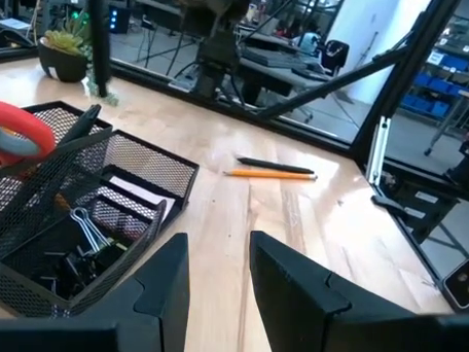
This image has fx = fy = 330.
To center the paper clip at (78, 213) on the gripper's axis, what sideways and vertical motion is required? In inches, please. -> 3.6 in left, 1.9 in down
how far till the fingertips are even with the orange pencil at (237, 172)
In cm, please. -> 35.6 cm
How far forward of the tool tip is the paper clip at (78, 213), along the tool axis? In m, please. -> 0.129 m
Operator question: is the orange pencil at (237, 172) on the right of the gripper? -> Yes
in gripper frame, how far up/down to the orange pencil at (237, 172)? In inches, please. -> 3.5 in down
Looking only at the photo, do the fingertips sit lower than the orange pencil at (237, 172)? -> Yes
